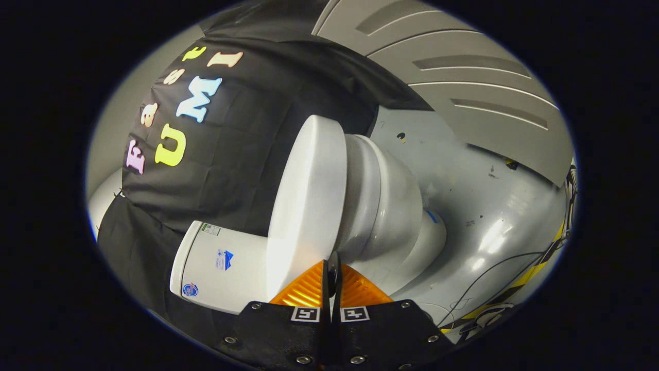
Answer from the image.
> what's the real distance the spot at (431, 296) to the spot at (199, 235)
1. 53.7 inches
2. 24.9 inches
2
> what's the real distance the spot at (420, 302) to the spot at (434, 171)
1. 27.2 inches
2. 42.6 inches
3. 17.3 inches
3
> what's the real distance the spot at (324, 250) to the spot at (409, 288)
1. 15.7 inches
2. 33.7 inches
1
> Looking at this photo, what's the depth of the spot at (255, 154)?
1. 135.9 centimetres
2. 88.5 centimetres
2
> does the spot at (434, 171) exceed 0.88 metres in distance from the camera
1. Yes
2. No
2
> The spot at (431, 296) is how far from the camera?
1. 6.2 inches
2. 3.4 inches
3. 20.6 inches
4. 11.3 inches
4
